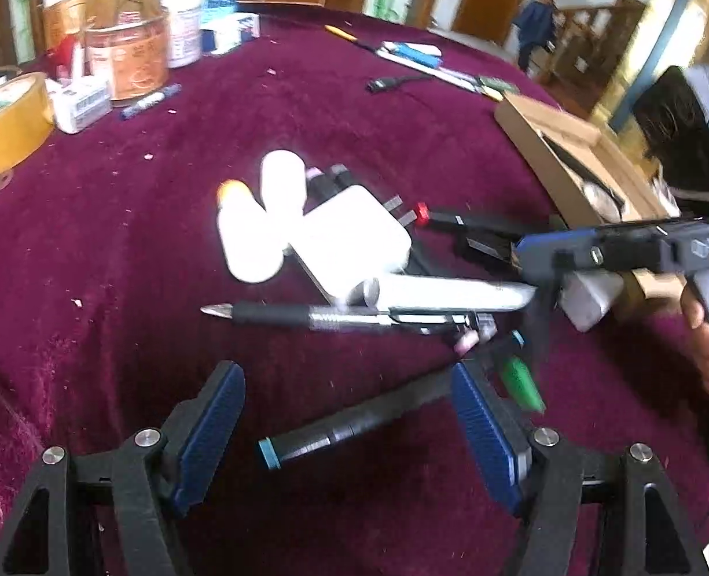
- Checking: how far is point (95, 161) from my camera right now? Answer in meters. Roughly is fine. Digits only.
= 0.20
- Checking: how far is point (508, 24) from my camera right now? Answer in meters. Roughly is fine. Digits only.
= 3.66
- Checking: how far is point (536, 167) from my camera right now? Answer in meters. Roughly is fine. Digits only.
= 0.32
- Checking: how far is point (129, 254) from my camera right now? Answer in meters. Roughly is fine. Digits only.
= 0.17
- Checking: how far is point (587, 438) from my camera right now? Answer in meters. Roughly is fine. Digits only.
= 0.17
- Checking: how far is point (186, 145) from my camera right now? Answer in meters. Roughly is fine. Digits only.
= 0.23
